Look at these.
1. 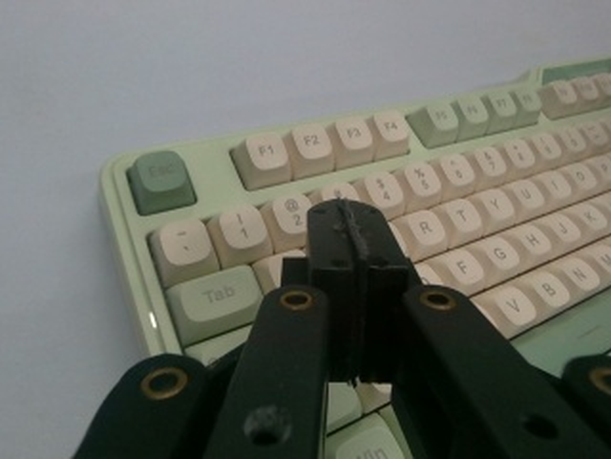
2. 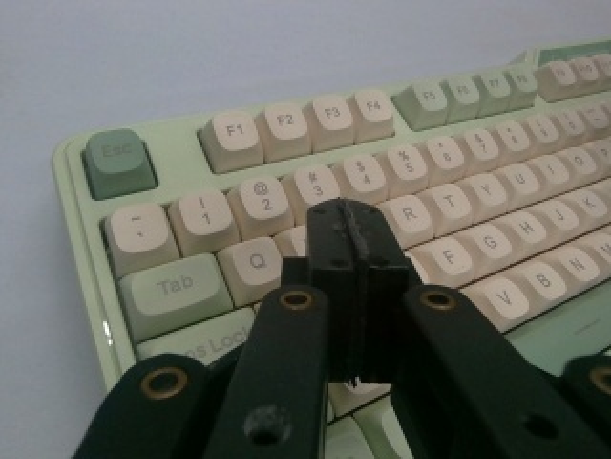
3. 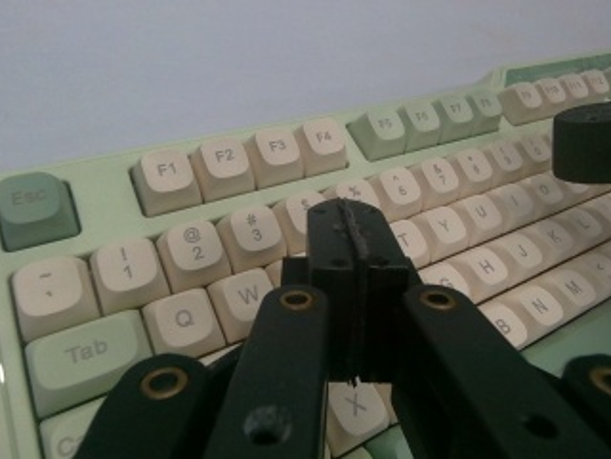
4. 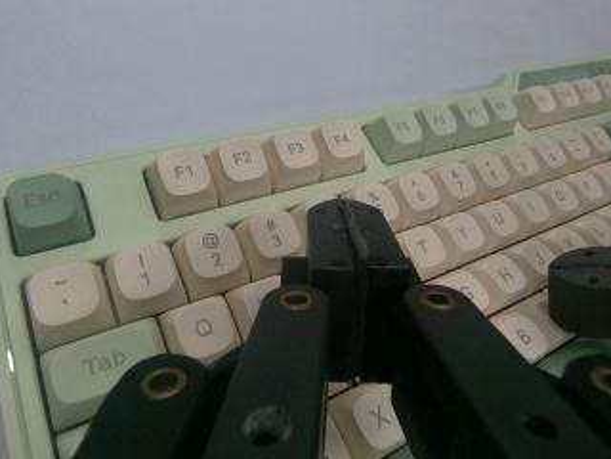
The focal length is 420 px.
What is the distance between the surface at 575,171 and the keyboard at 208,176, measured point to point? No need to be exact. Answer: I get 164 mm.
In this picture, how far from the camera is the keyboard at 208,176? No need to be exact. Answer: Roughly 124 mm.
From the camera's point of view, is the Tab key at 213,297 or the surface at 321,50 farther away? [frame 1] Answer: The surface at 321,50 is the more distant one.
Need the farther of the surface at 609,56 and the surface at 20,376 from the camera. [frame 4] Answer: It would be the surface at 609,56.
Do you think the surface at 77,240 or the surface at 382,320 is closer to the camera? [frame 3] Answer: The surface at 382,320, it seems.
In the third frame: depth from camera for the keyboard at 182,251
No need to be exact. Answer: The depth is 116 mm.
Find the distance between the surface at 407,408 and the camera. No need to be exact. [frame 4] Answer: The surface at 407,408 sits about 73 mm away.
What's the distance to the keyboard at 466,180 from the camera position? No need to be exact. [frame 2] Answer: I'd estimate 157 mm.
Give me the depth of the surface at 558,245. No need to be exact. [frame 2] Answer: 158 mm, roughly.
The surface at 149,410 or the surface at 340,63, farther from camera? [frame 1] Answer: That's the surface at 340,63.
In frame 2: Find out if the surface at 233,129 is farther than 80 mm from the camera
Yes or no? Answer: Yes.
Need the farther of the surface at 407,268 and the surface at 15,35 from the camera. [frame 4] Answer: I think the surface at 15,35.
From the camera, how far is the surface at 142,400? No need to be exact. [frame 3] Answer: Somewhere near 55 mm.
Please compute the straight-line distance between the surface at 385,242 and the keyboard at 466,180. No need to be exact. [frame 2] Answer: Somewhere around 89 mm.
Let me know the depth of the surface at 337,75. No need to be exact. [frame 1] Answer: I'd estimate 250 mm.
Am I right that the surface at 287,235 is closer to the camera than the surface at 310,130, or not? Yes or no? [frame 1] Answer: Yes.
